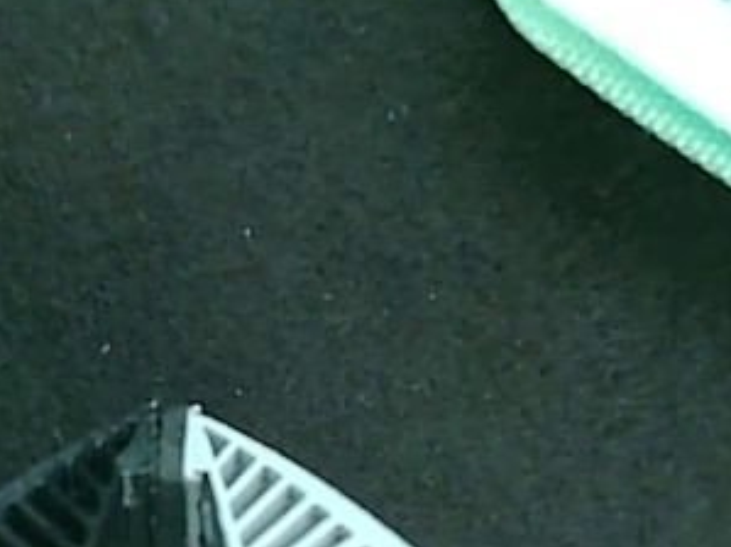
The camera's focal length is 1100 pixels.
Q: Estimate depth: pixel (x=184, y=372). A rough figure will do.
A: 18 cm.
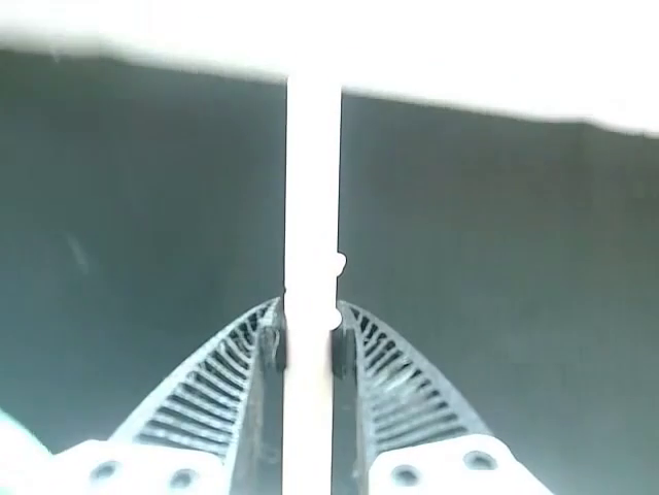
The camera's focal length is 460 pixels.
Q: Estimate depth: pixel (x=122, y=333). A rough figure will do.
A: 29 cm.
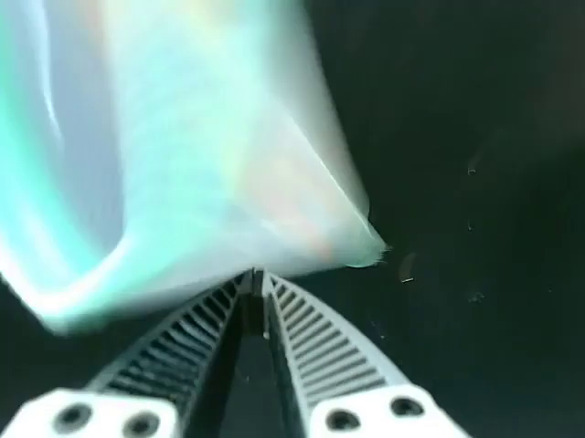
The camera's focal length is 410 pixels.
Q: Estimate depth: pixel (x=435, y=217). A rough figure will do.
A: 26 cm.
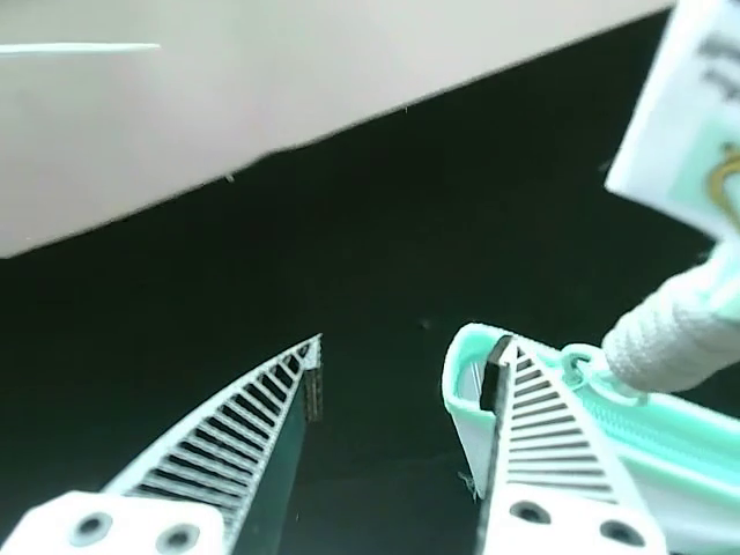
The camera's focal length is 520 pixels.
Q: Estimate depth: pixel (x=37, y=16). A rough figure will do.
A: 32 cm.
